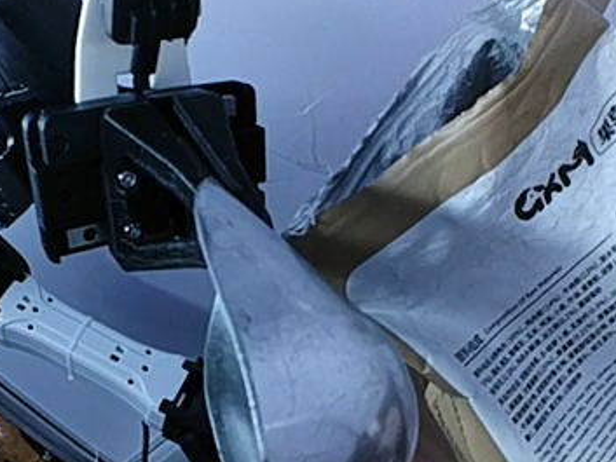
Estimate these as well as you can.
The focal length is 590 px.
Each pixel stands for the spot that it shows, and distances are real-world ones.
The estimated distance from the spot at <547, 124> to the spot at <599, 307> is 83 millimetres.
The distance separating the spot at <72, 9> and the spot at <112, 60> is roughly 69 millimetres.
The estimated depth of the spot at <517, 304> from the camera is 236 millimetres.
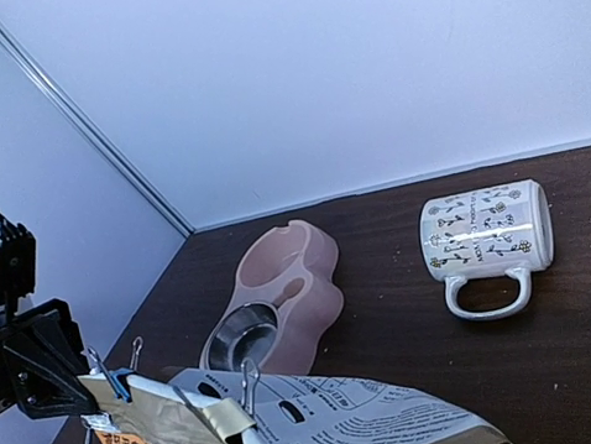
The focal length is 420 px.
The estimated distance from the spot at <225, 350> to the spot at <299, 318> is 124 millimetres.
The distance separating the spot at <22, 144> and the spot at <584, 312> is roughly 1048 millimetres.
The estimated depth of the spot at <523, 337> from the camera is 334 millimetres.
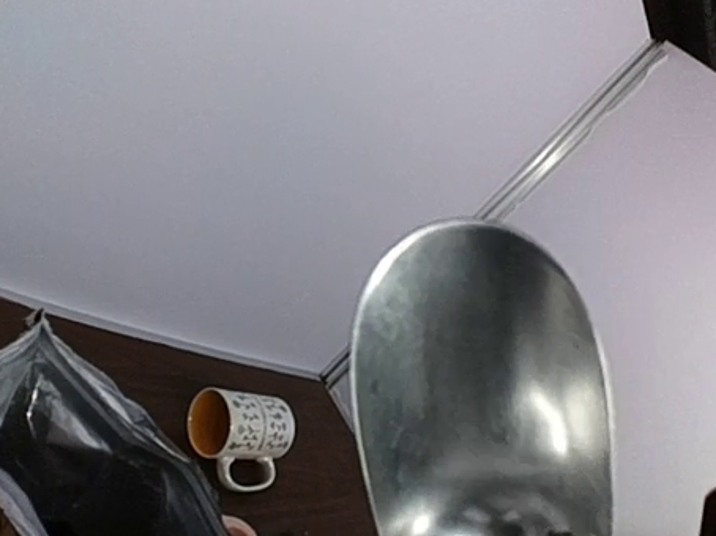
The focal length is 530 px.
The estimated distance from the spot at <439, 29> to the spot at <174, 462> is 651 millimetres.
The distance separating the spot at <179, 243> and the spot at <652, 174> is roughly 775 millimetres.
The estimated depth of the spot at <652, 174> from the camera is 818 millimetres.
